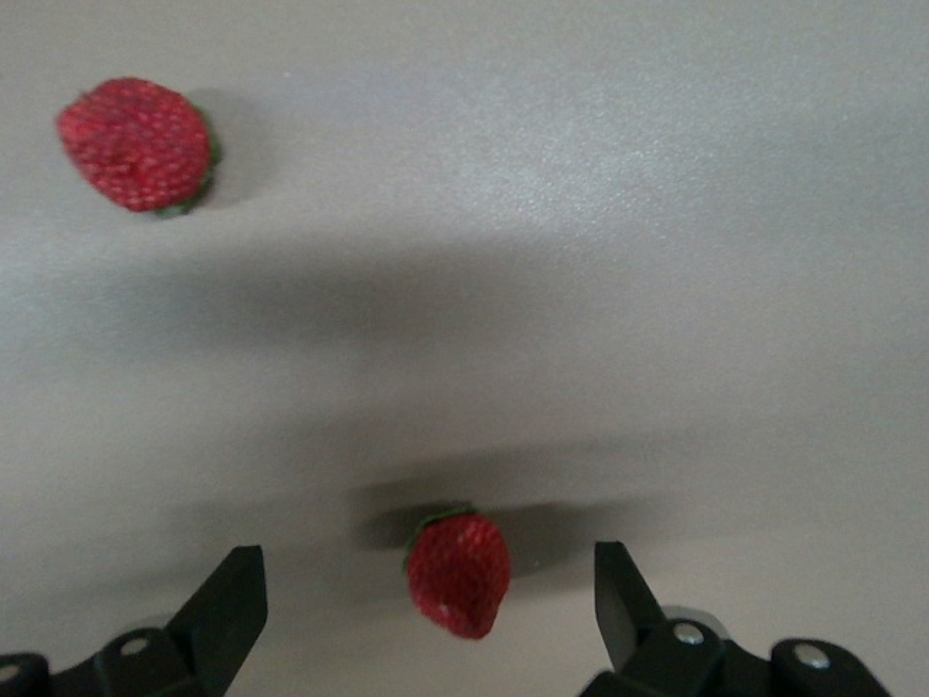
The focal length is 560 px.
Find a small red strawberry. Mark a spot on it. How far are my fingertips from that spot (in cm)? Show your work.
Where the fingertips would meet: pixel (431, 555), depth ≈ 16.4 cm
Small red strawberry: pixel (459, 555), depth ≈ 15.8 cm
Ahead = object depth − fingertip depth = 15.8 − 16.4 = -0.6 cm
Right of the fingertips ≈ 0.8 cm
Down from the fingertips ≈ -0.2 cm
Distance = √(ahead² + right² + down²) = √((-0.6)² + 0.8² + (-0.2)²) = 1.0 cm
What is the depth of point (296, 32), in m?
0.15
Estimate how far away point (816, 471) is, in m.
0.17
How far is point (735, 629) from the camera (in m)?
0.18
